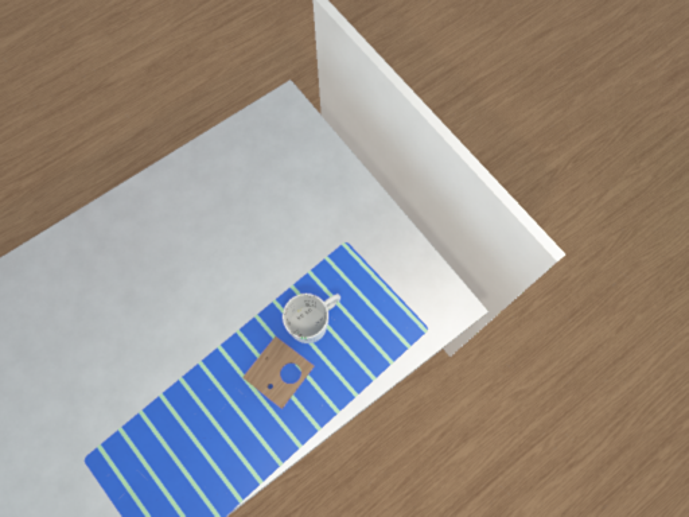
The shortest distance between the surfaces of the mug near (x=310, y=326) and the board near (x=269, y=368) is 0.020 m.
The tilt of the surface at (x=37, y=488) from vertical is 90 deg.
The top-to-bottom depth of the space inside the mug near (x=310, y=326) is 0.075 m.
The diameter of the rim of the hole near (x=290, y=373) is 0.043 m.
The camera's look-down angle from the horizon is 71 deg.
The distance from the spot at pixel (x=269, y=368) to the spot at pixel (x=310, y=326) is 0.117 m.
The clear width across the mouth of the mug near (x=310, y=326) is 0.083 m.
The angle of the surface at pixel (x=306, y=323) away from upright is 90 deg.
